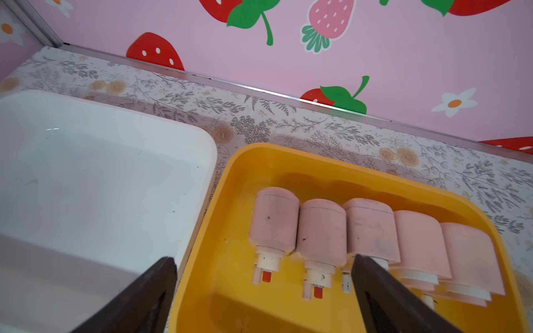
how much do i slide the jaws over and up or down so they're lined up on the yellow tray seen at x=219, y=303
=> Left: 58 mm; down: 171 mm
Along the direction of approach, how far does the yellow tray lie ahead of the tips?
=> 77 mm
